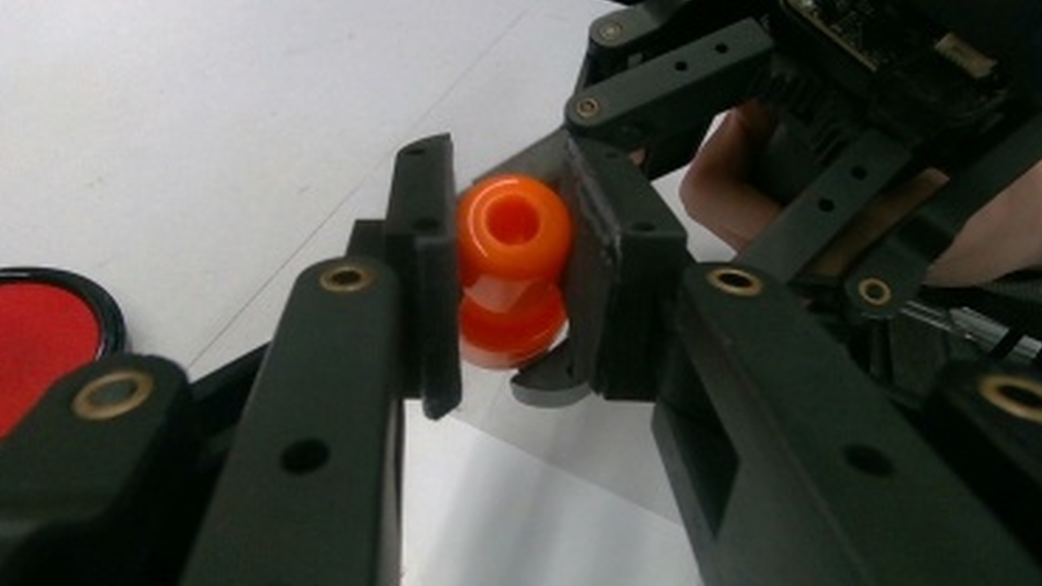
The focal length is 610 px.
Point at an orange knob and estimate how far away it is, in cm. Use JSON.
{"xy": [511, 212], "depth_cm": 9.8}
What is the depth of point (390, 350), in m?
0.062
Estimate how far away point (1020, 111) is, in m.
0.119
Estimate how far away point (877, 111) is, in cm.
12.1
